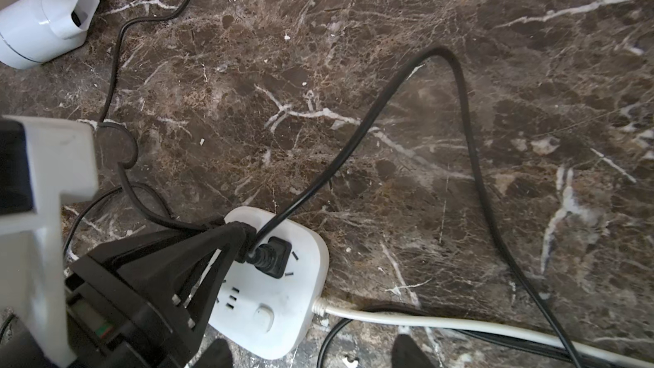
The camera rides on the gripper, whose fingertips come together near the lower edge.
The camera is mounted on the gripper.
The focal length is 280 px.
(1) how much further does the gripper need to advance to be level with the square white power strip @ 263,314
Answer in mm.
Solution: 90 mm or so.
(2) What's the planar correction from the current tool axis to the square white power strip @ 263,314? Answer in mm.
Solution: The sideways and vertical offset from the gripper's axis to the square white power strip @ 263,314 is 37 mm to the left and 84 mm down.
